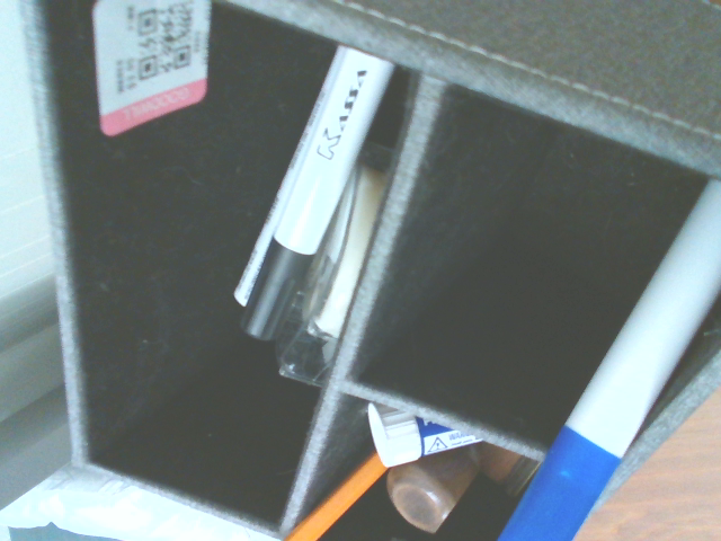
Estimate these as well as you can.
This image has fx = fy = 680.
<question>Can you tell how far point <239, 415> is from the camera in inches?</question>
<answer>around 10.0 inches</answer>
<question>Estimate how far from the lens point <227, 126> is. Use inches.</question>
<answer>around 7.4 inches</answer>
<question>which one closer to camera, point <339, 393> or point <682, 420>?</question>
<answer>point <682, 420></answer>
<question>how far is it point <539, 115> to point <227, 126>
Use inches.</question>
<answer>around 4.0 inches</answer>
<question>Along the optical axis, what's the offset from point <611, 63> to point <71, 198> in inches?</question>
<answer>around 1.2 inches</answer>
<question>How much distance separates the camera from point <539, 115> in inches?</question>
<answer>around 4.5 inches</answer>
